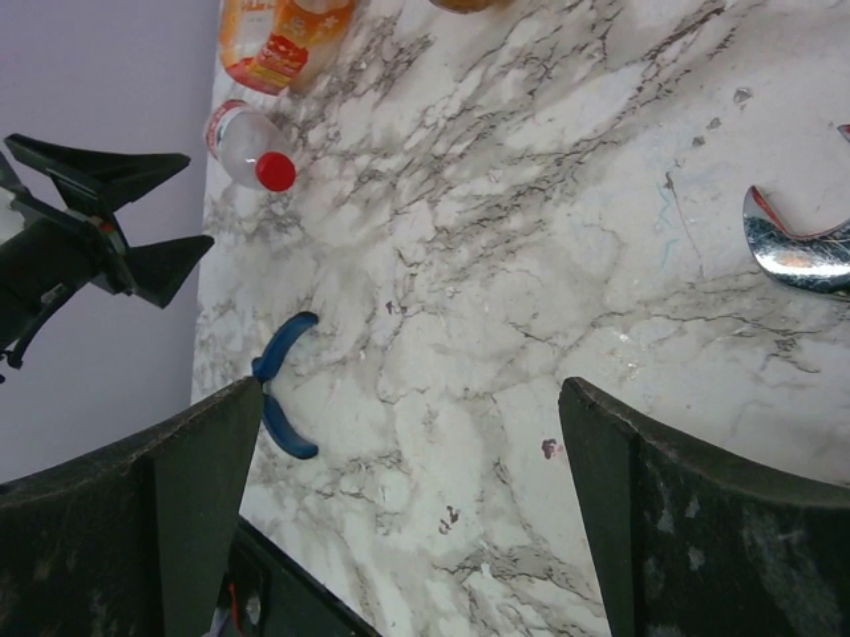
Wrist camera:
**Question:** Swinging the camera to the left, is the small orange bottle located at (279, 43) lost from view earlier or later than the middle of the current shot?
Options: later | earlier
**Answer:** later

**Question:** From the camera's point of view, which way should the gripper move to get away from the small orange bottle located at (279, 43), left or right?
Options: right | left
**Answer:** right

